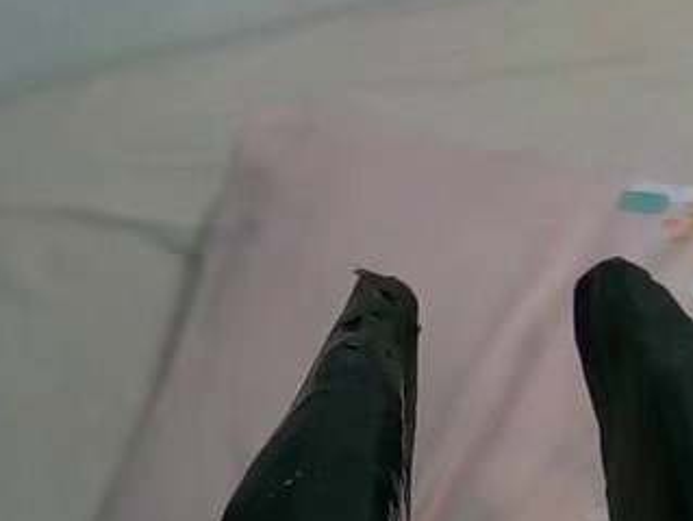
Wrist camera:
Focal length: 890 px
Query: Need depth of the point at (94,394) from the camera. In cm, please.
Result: 59.8 centimeters.
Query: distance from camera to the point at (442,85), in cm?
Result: 81.5 centimeters.
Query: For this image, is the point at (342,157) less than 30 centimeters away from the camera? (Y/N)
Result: N.
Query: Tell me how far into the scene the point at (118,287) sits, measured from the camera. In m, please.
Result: 0.668 meters.
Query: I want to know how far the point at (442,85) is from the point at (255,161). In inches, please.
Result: 12.4 inches.
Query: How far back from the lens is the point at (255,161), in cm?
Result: 55.4 centimeters.
